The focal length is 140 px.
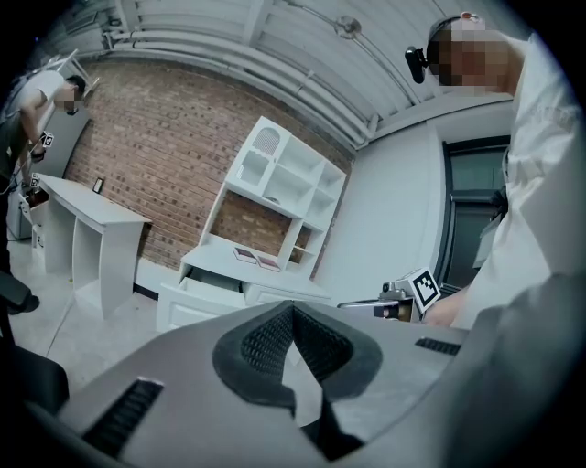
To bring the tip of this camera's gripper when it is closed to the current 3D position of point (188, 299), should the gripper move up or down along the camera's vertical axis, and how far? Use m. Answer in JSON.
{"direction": "down", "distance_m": 0.180}

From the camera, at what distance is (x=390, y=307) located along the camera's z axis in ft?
0.615

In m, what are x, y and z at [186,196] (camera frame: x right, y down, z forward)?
(-0.968, -0.339, 1.070)

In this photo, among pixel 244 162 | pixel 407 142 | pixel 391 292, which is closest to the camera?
pixel 391 292

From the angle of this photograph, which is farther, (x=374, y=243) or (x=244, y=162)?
(x=374, y=243)

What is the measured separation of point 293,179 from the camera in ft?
4.147

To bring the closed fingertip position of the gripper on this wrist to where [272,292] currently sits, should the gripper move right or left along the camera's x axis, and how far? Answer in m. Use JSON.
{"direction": "left", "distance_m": 0.126}

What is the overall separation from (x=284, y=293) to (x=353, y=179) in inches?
67.08

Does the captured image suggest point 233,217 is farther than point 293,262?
No

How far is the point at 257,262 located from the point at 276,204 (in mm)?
508

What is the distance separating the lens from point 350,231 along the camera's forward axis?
4.965ft

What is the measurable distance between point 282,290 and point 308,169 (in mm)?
1253

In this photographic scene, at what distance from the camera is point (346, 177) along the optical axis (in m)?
1.807

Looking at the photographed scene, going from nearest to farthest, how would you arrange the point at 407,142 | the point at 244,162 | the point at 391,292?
the point at 391,292, the point at 244,162, the point at 407,142

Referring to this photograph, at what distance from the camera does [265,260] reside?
4.106 ft

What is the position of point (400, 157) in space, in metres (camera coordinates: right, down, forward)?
(1.204, -0.837, 1.191)

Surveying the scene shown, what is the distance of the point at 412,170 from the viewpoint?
3.424 ft

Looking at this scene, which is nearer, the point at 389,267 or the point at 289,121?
the point at 389,267

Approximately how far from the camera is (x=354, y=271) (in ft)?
4.201

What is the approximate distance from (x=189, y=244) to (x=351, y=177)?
211.1 centimetres

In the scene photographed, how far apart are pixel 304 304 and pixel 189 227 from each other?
1.392 m

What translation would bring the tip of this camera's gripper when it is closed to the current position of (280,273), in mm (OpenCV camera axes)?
(-103, 292, 1025)

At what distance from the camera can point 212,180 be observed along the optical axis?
3.796 feet

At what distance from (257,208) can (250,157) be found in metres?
0.502

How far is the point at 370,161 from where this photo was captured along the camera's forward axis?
1573 mm

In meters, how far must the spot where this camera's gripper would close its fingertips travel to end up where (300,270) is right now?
1.361

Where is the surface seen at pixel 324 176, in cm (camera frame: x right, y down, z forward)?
(37.1, -63.9, 148.9)
